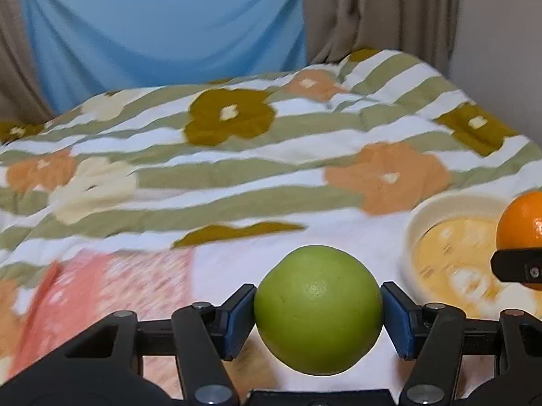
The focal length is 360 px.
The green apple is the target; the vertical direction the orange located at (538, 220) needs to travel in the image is down.
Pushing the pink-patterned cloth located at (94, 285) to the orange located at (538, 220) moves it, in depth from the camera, closer
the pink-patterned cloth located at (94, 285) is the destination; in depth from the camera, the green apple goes farther
